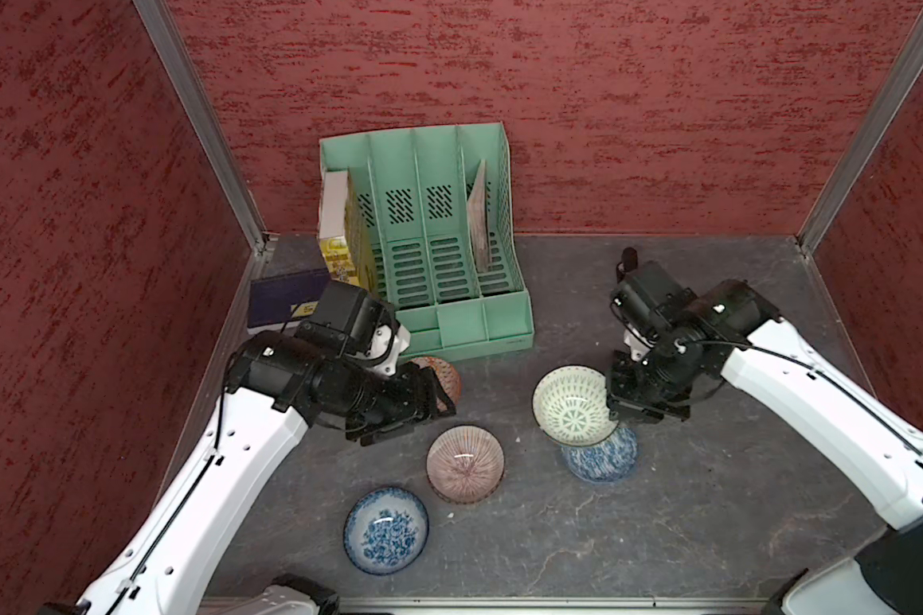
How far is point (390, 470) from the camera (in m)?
0.911
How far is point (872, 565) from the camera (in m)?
0.473
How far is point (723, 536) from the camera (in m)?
0.852
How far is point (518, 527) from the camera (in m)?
0.860
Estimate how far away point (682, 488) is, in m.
0.897
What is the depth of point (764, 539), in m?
0.849
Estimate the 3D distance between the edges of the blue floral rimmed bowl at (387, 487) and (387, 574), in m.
0.116
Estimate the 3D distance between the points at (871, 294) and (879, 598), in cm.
73.3
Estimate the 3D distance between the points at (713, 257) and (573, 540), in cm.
65.9
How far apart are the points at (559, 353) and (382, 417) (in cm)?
48.6
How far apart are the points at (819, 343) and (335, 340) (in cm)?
91.0
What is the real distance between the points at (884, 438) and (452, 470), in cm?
59.4
